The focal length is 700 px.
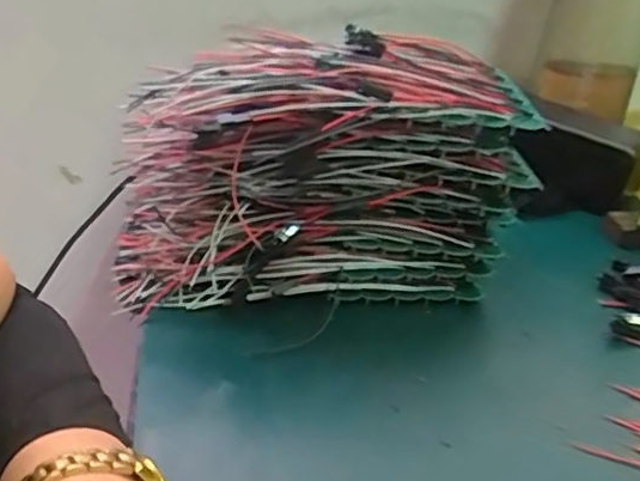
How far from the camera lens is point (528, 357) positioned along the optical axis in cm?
40.5

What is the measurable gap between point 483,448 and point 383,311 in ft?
0.41

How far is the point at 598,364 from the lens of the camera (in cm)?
40.0

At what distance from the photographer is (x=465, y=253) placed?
43.9 centimetres

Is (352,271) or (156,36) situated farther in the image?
(156,36)

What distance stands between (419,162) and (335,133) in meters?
0.05

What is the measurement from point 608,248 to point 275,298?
239mm

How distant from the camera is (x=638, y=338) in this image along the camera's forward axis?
1.385 ft

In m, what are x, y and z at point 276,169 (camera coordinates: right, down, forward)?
(-0.026, -0.040, 0.408)

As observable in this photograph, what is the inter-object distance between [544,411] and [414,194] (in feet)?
0.46

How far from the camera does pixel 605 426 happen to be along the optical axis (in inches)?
13.99

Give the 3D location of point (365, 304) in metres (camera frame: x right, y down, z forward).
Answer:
(0.026, 0.040, 0.440)

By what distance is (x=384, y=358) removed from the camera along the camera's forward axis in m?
0.39

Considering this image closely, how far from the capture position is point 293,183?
16.19 inches

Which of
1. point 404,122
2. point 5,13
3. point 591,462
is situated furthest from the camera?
point 5,13

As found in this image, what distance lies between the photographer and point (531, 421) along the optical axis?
1.158 feet

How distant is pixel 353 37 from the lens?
0.46 metres

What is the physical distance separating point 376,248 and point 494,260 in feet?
0.23

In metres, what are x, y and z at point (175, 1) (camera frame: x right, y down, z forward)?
(-0.130, -0.209, 0.628)

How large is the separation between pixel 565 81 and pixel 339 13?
198 mm

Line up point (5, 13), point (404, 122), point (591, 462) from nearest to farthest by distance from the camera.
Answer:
1. point (591, 462)
2. point (404, 122)
3. point (5, 13)

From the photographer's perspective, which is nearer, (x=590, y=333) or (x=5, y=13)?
(x=590, y=333)

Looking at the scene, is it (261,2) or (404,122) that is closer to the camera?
(404,122)
